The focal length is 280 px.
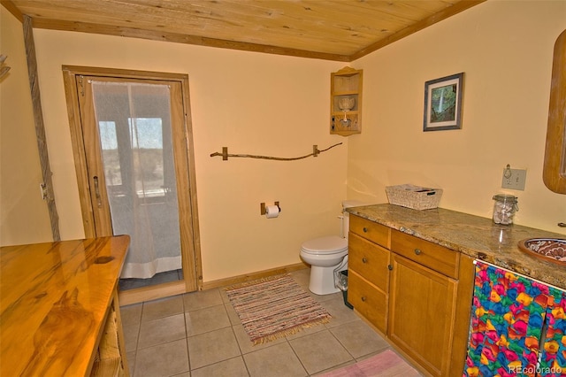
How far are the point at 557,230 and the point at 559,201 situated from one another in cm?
17

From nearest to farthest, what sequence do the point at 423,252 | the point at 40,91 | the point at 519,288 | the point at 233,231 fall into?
the point at 519,288 → the point at 423,252 → the point at 40,91 → the point at 233,231

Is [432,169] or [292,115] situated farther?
[292,115]

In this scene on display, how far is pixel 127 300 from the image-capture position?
2.60 metres

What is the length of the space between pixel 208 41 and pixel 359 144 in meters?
1.81

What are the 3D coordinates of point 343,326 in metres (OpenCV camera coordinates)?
(0.49, 1.10, 2.25)

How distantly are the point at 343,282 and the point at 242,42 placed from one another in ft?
8.03

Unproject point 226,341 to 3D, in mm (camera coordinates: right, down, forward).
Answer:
(-424, 1151, 2123)

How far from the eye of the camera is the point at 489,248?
1.38m

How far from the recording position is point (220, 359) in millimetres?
1937

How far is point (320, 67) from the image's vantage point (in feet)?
9.90

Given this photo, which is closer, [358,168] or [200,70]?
[200,70]

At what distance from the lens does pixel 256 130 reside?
2828mm

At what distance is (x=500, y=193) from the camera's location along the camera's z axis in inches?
71.9

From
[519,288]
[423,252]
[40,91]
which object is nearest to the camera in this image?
[519,288]

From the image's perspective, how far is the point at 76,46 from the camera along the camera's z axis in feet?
7.25

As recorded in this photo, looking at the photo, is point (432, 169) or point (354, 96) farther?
point (354, 96)

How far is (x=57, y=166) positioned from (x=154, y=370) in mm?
1730

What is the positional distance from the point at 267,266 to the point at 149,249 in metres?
1.21

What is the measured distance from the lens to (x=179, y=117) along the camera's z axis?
2537 mm

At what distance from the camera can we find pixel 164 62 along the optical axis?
244cm

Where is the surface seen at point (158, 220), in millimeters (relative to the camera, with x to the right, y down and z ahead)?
(-1148, 298, 2600)

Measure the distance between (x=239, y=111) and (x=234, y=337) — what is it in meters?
1.98
